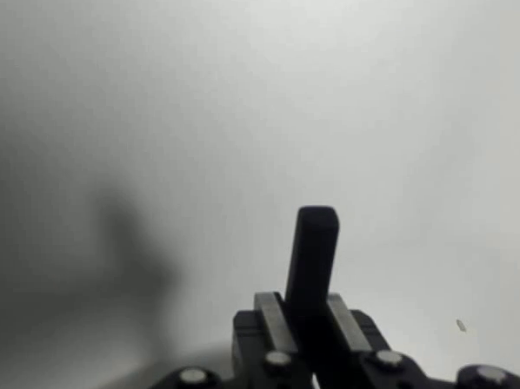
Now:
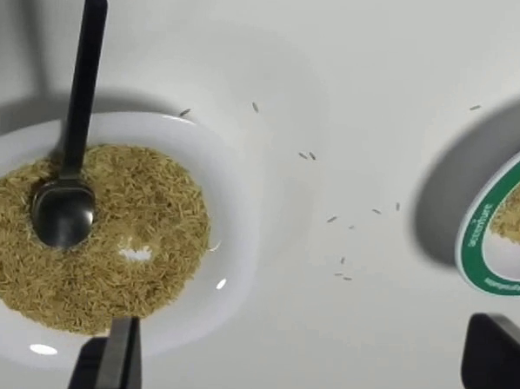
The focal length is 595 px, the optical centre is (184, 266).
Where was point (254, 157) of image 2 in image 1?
out of view
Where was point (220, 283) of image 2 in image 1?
out of view
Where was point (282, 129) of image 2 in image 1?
[499, 348]
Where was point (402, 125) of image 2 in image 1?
out of view
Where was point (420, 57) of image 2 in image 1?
out of view
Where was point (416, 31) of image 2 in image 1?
out of view
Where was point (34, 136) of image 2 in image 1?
out of view
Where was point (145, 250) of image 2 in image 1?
out of view
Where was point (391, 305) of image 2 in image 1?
out of view
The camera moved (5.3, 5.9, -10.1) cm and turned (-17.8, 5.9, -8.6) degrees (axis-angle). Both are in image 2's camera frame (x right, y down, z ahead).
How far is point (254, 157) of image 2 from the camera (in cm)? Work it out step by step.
Same point in image 1: out of view, so can't triangulate
Depth by eye ≈ 40.4 cm
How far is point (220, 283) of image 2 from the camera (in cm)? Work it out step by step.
Same point in image 1: out of view, so can't triangulate
Depth by eye ≈ 44.4 cm
